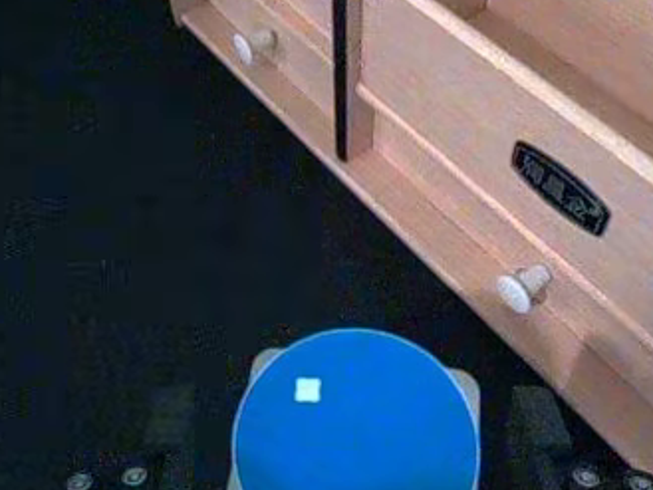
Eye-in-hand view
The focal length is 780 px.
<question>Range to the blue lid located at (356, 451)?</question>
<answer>Around 17.4cm.</answer>
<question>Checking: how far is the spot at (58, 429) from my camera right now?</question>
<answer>Around 23.5cm.</answer>
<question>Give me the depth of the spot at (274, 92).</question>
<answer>Around 30.0cm.</answer>
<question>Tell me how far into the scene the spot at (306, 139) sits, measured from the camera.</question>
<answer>Around 29.0cm.</answer>
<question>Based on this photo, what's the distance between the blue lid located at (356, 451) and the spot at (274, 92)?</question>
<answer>Around 16.5cm.</answer>
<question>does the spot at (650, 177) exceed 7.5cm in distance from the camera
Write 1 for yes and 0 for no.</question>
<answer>1</answer>
